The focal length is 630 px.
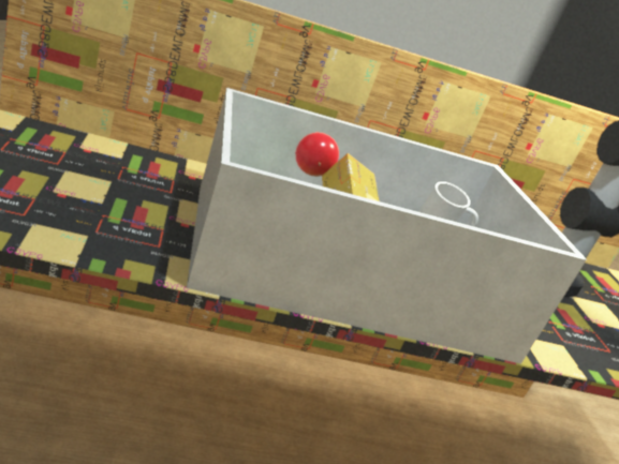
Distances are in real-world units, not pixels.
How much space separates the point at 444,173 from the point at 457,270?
1.308 ft

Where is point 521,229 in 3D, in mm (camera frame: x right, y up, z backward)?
(398, 3, -1213)

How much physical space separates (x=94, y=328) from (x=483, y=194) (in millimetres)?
1102

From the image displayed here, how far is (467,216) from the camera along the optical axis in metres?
1.425

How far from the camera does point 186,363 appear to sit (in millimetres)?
1746

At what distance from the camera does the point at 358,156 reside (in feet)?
4.374

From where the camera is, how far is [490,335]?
109.1 centimetres

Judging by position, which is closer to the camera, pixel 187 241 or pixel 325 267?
pixel 325 267

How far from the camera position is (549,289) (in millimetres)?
1056

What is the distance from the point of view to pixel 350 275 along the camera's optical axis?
1.007 meters

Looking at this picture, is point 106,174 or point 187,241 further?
point 106,174

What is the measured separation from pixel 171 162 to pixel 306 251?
55.5 centimetres

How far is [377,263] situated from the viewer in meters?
1.001

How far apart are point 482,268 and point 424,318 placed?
4.96 inches

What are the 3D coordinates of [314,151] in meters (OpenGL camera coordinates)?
(0.009, 0.144, -1.143)

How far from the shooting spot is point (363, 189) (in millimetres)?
1095

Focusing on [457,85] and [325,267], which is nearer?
[325,267]
